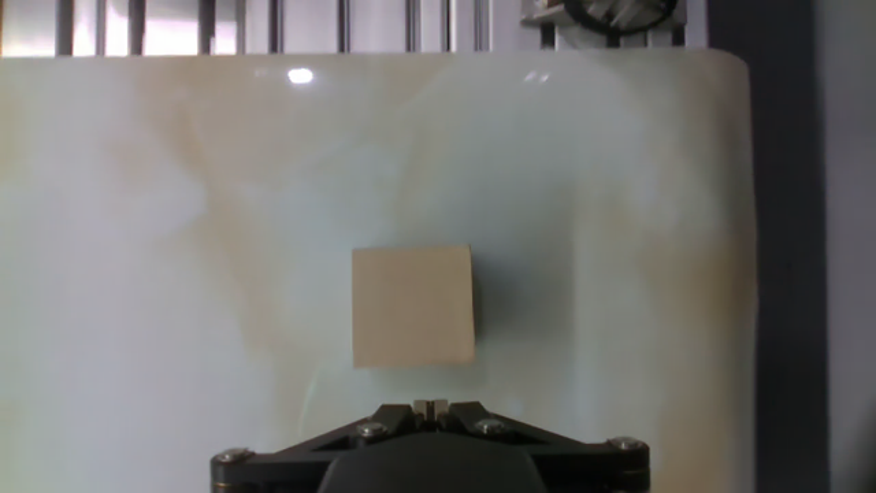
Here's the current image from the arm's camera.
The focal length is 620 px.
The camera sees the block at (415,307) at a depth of 30 cm.
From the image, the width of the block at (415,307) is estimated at 6 cm.
